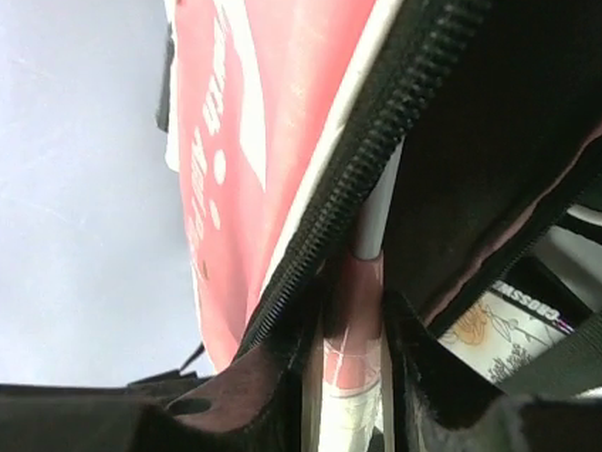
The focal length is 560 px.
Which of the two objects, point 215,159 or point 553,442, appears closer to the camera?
point 553,442

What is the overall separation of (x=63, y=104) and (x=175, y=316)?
12.12 inches

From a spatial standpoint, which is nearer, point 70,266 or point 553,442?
point 553,442

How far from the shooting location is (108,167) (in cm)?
69.2

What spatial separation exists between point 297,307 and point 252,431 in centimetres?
7.1

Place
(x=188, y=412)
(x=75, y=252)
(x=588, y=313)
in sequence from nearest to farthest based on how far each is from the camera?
(x=188, y=412) → (x=588, y=313) → (x=75, y=252)

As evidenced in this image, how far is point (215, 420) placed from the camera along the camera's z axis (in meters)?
0.07

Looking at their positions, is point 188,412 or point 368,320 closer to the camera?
point 188,412

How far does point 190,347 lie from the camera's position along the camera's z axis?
0.81 m

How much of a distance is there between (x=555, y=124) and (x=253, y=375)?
0.330ft

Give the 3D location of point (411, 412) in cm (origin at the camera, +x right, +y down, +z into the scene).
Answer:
(1.4, 2.4, 7.0)

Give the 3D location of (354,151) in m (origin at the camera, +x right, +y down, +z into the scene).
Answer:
(0.009, -0.013, 0.094)

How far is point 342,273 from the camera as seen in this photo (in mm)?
135

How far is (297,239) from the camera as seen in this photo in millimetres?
112

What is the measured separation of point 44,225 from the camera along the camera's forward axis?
0.68m

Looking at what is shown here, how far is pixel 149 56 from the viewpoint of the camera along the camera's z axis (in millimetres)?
671

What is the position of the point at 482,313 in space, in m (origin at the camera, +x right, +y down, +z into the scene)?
(0.072, 0.035, 0.216)

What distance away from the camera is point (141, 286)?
0.76 metres

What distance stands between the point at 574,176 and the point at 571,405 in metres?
0.12

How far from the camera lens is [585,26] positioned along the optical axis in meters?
0.12

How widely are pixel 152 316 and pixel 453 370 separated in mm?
727

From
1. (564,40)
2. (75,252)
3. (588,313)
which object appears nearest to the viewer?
(564,40)

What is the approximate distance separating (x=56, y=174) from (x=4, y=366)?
247 millimetres
